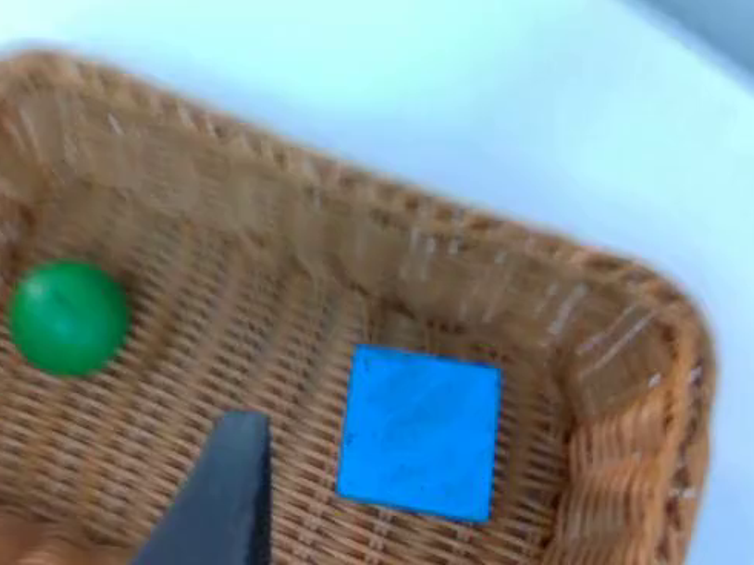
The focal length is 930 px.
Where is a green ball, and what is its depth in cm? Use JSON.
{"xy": [68, 317], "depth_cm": 33.4}
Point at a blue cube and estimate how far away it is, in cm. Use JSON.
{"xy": [423, 430], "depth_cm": 30.3}
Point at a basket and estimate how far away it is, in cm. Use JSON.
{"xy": [610, 472], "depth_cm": 33.4}
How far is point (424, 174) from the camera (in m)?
0.390
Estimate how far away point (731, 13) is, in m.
0.437
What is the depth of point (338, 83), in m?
0.401
